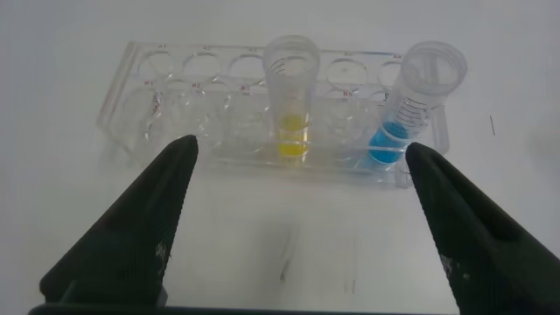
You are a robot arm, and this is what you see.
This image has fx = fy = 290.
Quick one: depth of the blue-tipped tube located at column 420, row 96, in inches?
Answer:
5.9
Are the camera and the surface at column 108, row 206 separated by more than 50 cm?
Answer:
No
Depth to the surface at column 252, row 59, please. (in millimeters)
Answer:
312
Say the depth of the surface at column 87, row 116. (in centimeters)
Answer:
29.7
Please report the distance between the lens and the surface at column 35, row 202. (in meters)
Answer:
0.259
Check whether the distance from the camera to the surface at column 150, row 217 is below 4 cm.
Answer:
No
